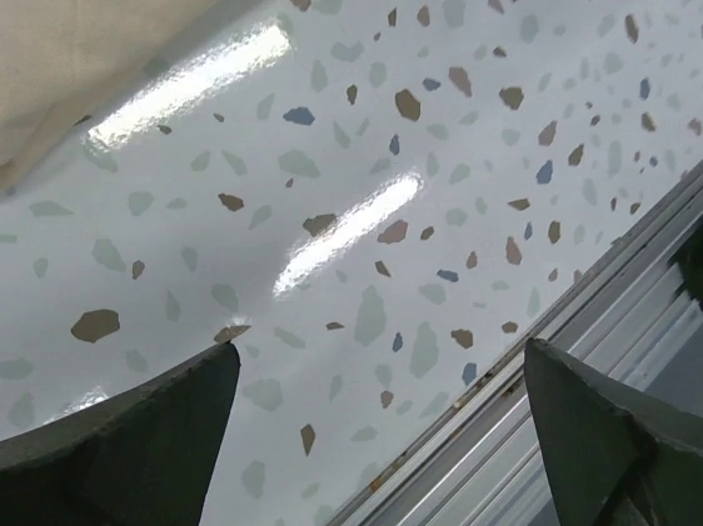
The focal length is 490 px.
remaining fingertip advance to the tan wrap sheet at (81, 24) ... 103 mm
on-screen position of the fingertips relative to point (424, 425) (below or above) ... above
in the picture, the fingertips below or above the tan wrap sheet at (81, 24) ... below
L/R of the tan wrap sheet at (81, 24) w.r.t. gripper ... left
